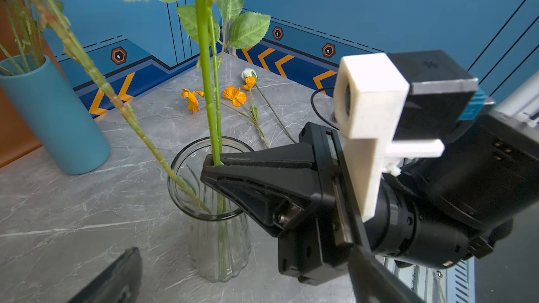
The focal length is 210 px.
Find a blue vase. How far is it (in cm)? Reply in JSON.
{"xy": [48, 104], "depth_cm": 34.7}
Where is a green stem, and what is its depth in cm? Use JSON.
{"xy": [284, 127], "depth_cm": 59.8}
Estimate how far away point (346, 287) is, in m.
0.348
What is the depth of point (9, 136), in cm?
46.4
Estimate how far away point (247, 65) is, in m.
0.824
